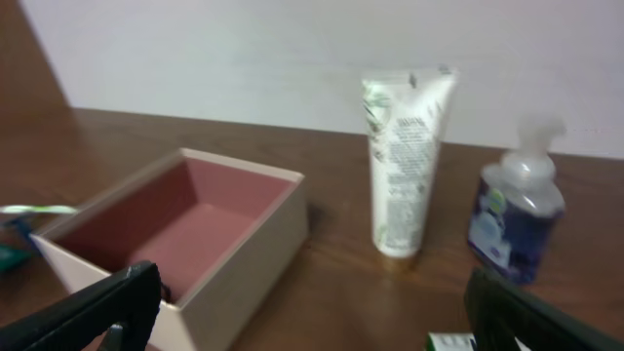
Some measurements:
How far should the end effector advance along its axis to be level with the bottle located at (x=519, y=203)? 175 mm
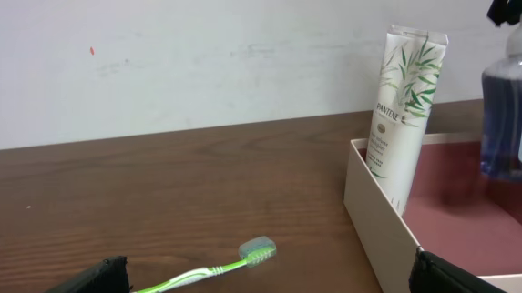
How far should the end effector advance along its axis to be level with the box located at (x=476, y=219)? 214 mm
